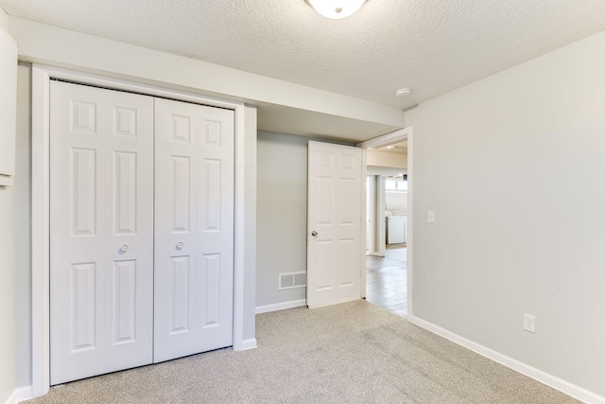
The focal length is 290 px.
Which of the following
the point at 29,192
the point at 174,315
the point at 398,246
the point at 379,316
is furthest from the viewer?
the point at 398,246

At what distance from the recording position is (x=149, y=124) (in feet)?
7.10

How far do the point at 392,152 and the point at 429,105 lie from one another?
3063 millimetres

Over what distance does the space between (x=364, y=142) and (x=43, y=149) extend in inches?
125

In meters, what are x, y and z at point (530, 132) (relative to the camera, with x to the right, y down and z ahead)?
(1.67, -0.51, 2.16)

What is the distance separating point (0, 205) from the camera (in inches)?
63.3

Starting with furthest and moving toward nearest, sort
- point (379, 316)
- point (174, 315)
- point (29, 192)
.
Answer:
point (379, 316) → point (174, 315) → point (29, 192)

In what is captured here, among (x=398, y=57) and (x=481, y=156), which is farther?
(x=481, y=156)

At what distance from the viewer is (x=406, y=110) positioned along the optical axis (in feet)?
10.5

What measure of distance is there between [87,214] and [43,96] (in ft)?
2.55

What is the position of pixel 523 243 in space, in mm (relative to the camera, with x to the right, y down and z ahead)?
(1644, 310, 2195)

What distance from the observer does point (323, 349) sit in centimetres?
248

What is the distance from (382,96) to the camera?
113 inches

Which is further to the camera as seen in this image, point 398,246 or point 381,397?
point 398,246

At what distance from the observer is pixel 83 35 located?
73.4 inches

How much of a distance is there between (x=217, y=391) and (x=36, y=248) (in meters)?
1.45

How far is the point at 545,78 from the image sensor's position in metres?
2.07

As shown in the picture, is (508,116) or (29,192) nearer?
(29,192)

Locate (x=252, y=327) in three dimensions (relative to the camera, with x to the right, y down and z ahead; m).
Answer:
(-0.42, 1.08, 2.52)

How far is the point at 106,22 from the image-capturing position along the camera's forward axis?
1749 millimetres

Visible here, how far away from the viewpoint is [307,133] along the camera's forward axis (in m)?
3.47

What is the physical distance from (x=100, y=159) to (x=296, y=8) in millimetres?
1604

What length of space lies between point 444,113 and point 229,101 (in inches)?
78.1
